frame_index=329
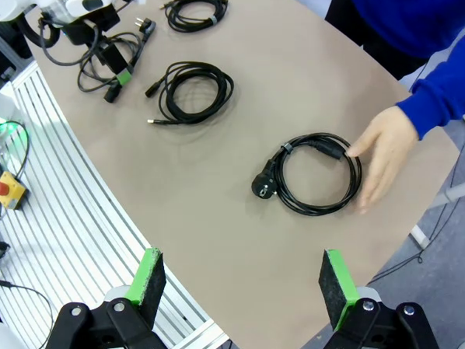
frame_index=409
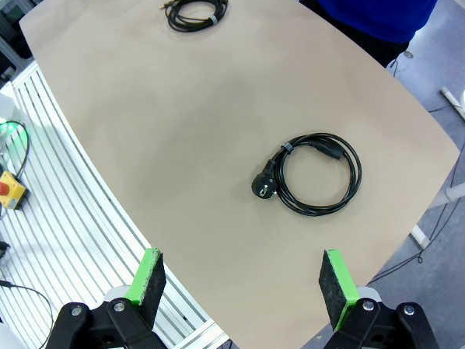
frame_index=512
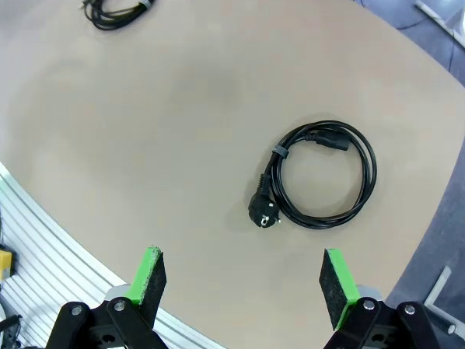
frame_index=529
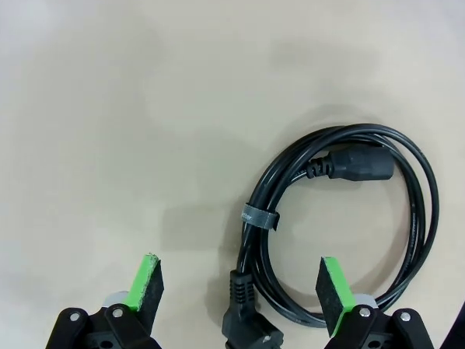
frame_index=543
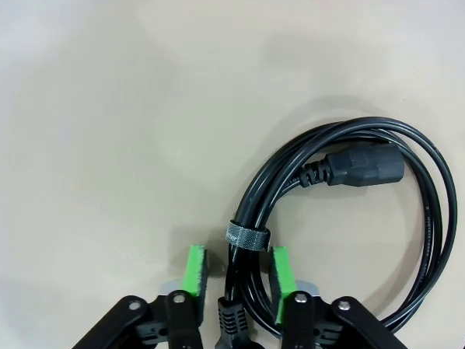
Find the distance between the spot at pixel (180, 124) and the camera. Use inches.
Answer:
Its depth is about 6.0 inches.
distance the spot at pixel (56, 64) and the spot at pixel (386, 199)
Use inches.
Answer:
That's roughly 8.9 inches.
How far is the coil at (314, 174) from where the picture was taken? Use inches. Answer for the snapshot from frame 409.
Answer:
Maybe 18.6 inches.
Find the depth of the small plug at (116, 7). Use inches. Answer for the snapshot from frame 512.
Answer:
16.7 inches or so.
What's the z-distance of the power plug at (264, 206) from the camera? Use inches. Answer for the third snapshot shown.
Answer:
It's 13.7 inches away.
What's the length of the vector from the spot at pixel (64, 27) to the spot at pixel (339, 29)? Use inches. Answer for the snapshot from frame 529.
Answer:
Roughly 8.0 inches in a straight line.
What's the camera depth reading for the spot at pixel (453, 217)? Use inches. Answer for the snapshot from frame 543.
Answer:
It's about 5.6 inches away.
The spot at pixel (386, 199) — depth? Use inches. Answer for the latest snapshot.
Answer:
Maybe 6.3 inches.
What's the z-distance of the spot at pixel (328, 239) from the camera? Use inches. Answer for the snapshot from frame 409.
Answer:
That's 17.4 inches.
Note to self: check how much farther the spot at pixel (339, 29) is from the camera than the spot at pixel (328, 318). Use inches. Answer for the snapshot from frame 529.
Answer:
I'd say 2.8 inches.
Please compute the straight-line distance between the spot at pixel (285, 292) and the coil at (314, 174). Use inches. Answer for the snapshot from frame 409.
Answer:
Roughly 8.0 inches.
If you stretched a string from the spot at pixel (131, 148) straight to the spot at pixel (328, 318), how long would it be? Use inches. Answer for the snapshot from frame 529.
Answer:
~5.9 inches
